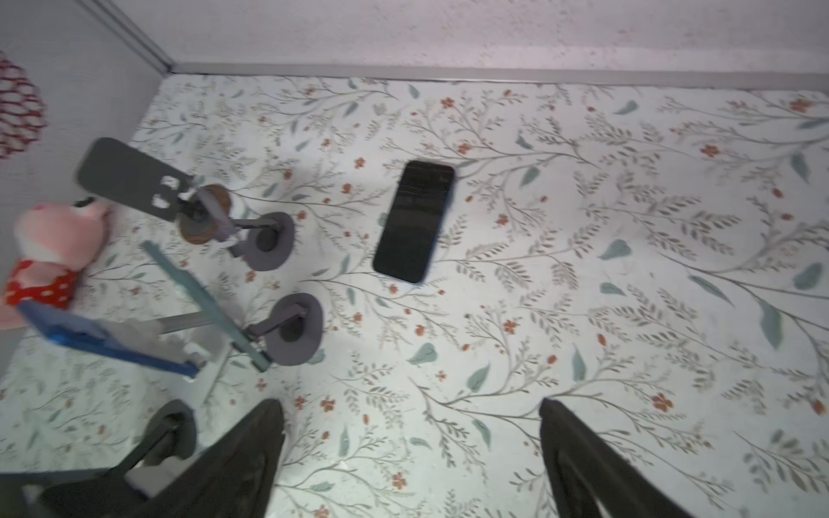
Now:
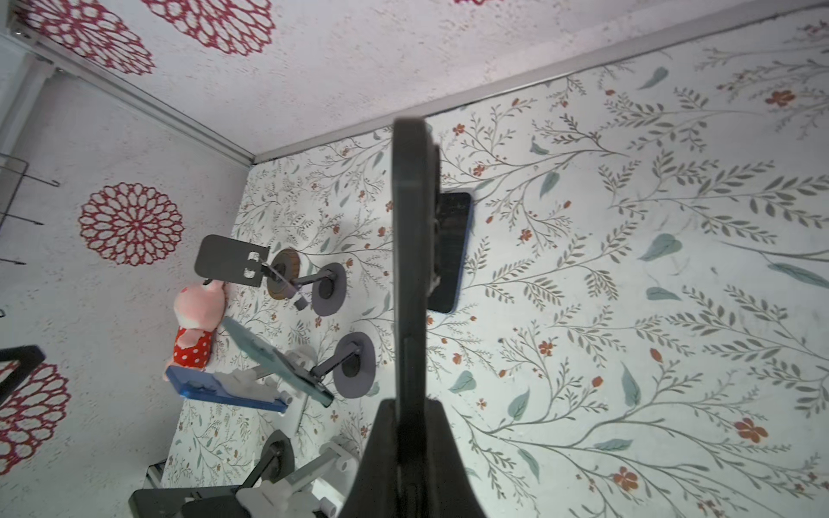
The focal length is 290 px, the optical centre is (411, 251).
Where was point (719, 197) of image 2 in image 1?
[662, 217]
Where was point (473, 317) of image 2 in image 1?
[441, 291]
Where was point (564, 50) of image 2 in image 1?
[556, 60]
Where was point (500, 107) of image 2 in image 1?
[491, 93]
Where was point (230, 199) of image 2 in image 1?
[128, 107]
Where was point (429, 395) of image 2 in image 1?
[384, 366]
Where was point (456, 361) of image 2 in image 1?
[418, 333]
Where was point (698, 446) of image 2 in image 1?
[624, 415]
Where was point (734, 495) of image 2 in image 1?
[645, 453]
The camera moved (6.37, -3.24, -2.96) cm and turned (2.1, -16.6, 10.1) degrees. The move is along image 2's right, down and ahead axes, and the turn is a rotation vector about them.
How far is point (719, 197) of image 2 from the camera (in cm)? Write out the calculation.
In image 1: (662, 217)
Lens distortion: small
Without the rotation = (662, 217) rotated by (-2.1, 16.6, -10.1) degrees = (846, 147)
Parallax in x = 846 − 719 = 127 px
Pixels from centre = 846 − 411 = 435 px
Depth = (focal length × move right − pixels from centre × move ahead) ÷ parallax = (290 × 6.37 − 435 × (-2.96)) ÷ 127 = (1847.3 − (-1287.6)) ÷ 127 = 3134.9 ÷ 127 = 24.7 cm
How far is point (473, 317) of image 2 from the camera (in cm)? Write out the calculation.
In image 1: (441, 291)
Lens distortion: small
Without the rotation = (441, 291) rotated by (-2.1, 16.6, -10.1) degrees = (540, 291)
Parallax in x = 540 − 473 = 67 px
Pixels from centre = 540 − 411 = 129 px
Depth = (focal length × move right − pixels from centre × move ahead) ÷ parallax = (290 × 6.37 − 129 × (-2.96)) ÷ 67 = (1847.3 − (-381.84)) ÷ 67 = 2229.14 ÷ 67 = 33.3 cm
